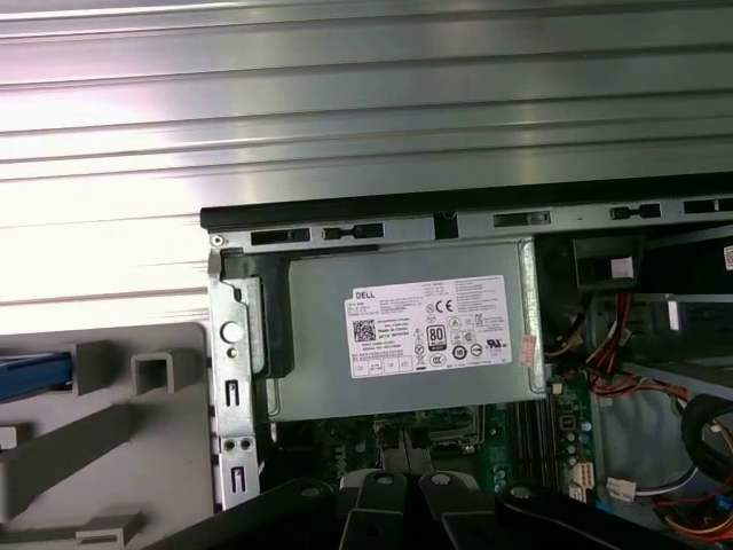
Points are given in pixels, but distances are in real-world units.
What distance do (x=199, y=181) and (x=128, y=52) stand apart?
0.127 metres

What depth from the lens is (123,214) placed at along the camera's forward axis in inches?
14.67

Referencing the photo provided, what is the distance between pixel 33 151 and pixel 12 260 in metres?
0.092

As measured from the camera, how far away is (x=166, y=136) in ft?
1.233

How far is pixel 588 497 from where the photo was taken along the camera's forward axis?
347 mm

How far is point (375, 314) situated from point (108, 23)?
0.361m

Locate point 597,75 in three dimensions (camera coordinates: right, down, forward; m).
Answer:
(0.198, -0.176, 0.385)

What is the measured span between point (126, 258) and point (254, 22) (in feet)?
0.740

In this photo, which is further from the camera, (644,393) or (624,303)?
(644,393)

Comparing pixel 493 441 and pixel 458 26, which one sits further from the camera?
pixel 458 26

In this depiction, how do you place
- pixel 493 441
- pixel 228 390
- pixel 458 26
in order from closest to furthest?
pixel 228 390
pixel 493 441
pixel 458 26

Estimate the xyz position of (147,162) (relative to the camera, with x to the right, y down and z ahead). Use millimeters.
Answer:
(-182, -99, 375)

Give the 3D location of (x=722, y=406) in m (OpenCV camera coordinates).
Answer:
(0.227, 0.080, 0.286)

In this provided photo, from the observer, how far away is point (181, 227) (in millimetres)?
373

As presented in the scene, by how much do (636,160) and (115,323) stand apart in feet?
1.501

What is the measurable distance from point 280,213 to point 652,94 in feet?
1.184

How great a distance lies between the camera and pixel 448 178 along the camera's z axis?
0.379 metres

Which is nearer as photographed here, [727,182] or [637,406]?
[727,182]

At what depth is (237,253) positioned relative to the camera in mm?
207

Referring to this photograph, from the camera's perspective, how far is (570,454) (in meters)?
0.353

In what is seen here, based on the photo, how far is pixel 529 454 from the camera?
35.3cm

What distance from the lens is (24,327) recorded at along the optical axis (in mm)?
368

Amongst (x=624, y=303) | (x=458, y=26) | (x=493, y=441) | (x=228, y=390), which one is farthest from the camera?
(x=458, y=26)
